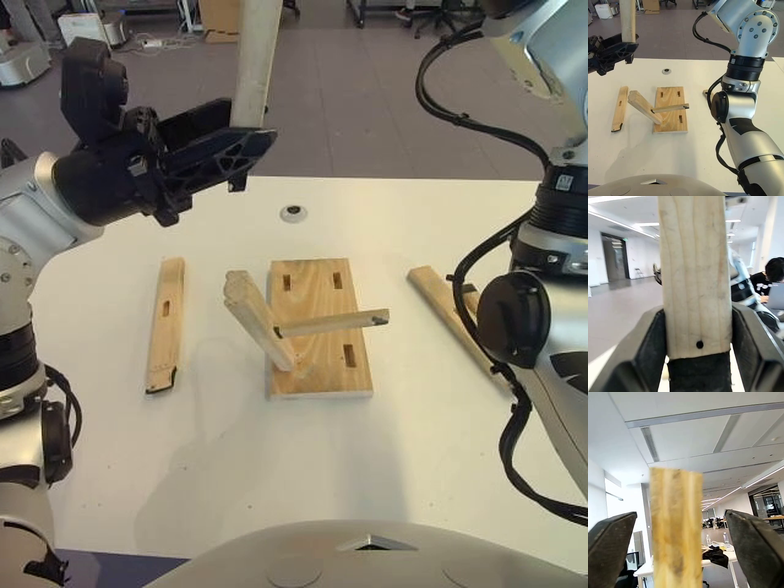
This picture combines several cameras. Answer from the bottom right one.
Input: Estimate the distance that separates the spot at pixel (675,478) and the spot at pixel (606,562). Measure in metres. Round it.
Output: Estimated: 0.06m.
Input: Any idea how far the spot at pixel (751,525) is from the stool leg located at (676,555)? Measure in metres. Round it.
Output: My estimate is 0.05m.
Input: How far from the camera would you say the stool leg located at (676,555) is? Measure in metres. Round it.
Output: Approximately 0.08m.
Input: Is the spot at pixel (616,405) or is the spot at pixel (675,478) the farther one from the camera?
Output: I'd go with the spot at pixel (616,405).
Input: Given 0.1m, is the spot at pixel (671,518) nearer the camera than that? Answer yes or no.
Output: yes
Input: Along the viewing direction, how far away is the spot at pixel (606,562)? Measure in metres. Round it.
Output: Depth: 0.06m.
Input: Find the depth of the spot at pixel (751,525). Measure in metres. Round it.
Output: 0.07m from the camera.
